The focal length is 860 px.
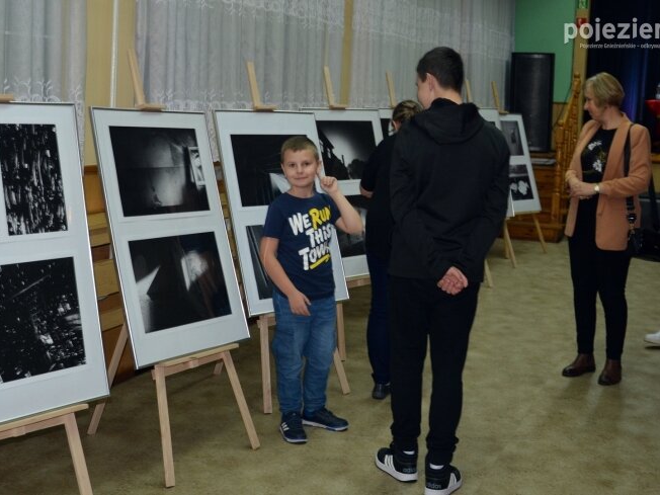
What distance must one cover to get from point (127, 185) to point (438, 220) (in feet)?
3.77

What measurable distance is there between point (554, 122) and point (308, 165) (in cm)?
703

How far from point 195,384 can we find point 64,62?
1.62 meters

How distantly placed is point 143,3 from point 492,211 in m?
2.32

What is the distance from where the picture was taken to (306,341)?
3421 millimetres

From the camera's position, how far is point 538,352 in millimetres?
4806

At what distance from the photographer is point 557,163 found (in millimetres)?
8572

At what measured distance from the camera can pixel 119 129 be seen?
3145 mm

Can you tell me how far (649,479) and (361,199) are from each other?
6.89 feet

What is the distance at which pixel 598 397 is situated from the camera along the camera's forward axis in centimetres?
407

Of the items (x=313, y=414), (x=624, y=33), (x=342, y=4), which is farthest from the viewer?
(x=624, y=33)

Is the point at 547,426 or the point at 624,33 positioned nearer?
the point at 547,426

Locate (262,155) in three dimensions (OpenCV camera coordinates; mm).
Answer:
(-302, -413, 3840)

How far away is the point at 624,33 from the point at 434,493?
9281 mm

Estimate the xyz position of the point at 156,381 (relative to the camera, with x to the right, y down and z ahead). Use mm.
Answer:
(-603, 464, 2972)

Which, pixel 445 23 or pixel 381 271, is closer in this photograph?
pixel 381 271

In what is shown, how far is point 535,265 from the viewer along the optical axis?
7.53m

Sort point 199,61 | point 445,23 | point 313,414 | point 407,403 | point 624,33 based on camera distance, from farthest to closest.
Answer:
1. point 624,33
2. point 445,23
3. point 199,61
4. point 313,414
5. point 407,403

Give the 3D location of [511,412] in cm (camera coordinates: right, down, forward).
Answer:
(81, 74, 383)

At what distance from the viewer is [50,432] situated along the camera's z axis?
3517 millimetres

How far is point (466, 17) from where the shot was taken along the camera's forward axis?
836 centimetres

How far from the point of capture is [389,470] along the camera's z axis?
10.2ft

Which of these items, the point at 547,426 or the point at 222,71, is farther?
the point at 222,71
